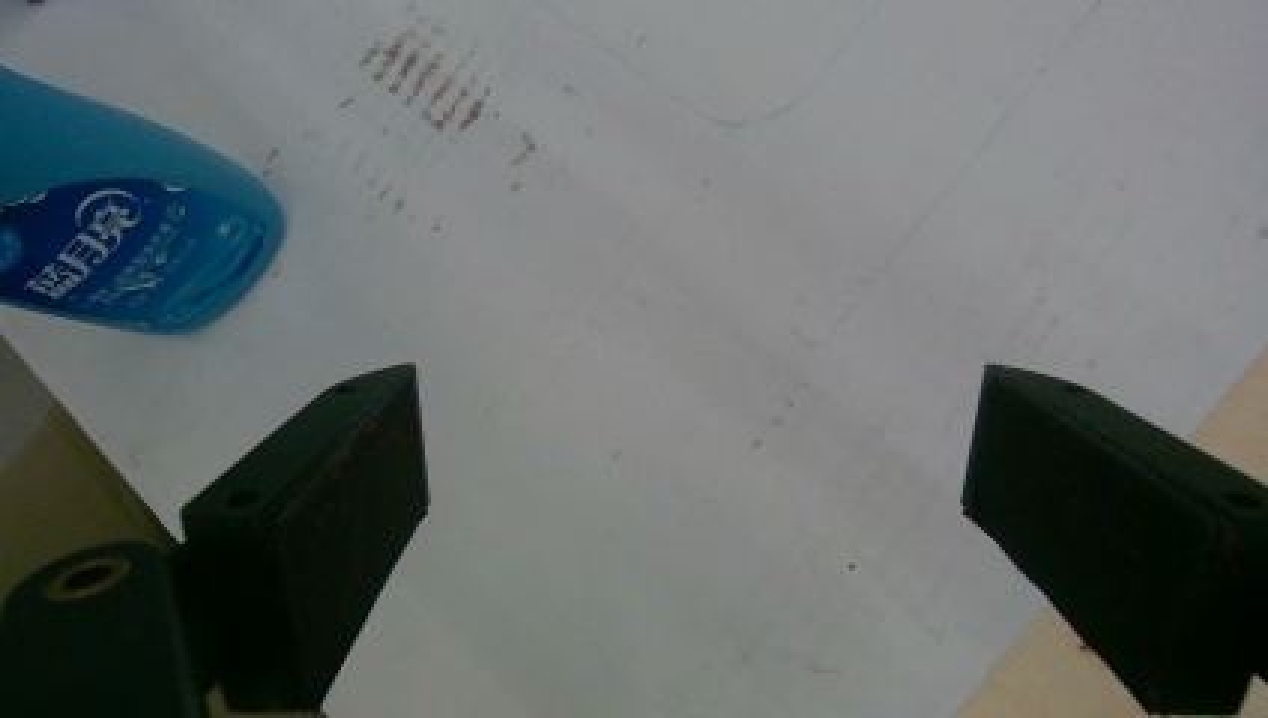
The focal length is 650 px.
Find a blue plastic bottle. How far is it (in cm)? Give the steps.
Pixel: (139, 219)
Endpoints: (80, 319), (151, 122)
Apparent span = √((151 − 80)² + (319 − 122)²) = 209 px
Physical span ≈ 8.3 cm
Distance = focal length × physical span ÷ apparent span = 650 × 8.3 ÷ 209 = 25.8 cm
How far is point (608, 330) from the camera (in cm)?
27.7
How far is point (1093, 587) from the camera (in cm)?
7.7
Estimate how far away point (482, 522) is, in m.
0.274
